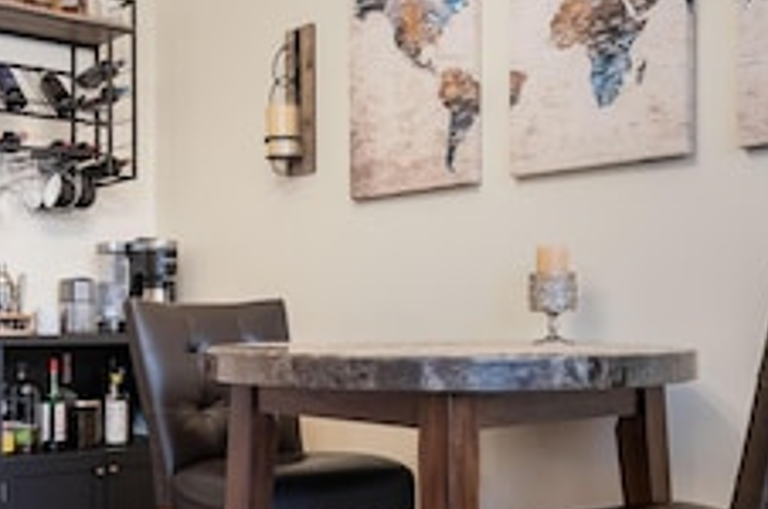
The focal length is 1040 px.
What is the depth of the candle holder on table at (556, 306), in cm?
223.2
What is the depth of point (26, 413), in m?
3.235
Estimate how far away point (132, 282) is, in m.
3.711
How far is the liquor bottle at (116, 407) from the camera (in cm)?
332.8
